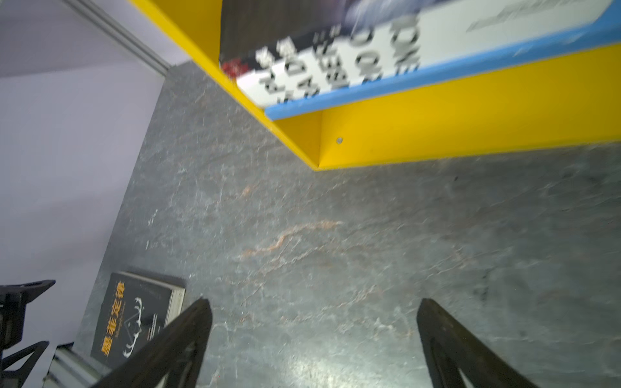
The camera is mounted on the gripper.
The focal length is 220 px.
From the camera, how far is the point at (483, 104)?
25.2 centimeters
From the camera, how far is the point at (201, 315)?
8.8 centimeters
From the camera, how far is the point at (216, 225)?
39.0 centimeters
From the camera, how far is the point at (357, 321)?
25.2 centimeters
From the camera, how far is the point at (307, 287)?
28.8 centimeters
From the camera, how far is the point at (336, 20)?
12.9 centimeters
